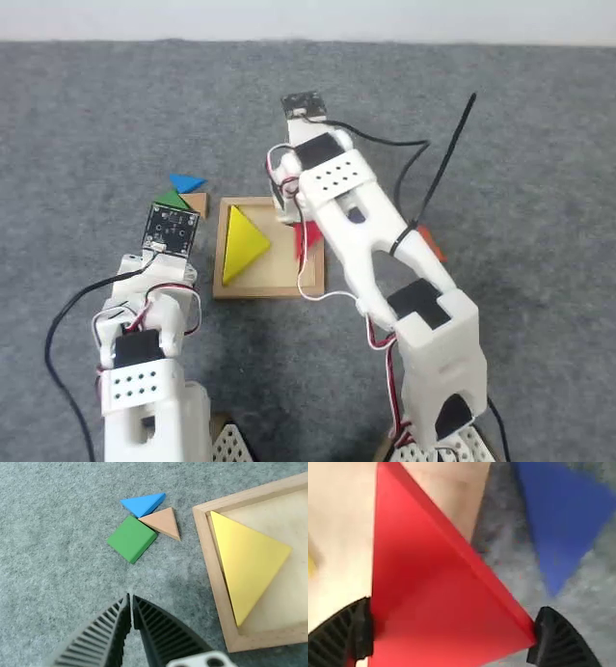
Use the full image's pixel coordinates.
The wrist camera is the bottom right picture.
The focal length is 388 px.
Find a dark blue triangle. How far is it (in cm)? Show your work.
Position in the image: (563, 513)
Endpoints: (526, 517), (615, 493)
Span in the image = sqrt((615 - 526)^2 + (517 - 493)^2) = 92 px
Real span: about 3.3 cm
Distance = focal length * real span / span in the image = 388 * 3.3 / 92 = 13.9 cm
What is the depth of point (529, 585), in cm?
16.6
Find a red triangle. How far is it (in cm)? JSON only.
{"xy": [429, 612], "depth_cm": 10.8}
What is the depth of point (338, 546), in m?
0.164
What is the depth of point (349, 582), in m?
0.169
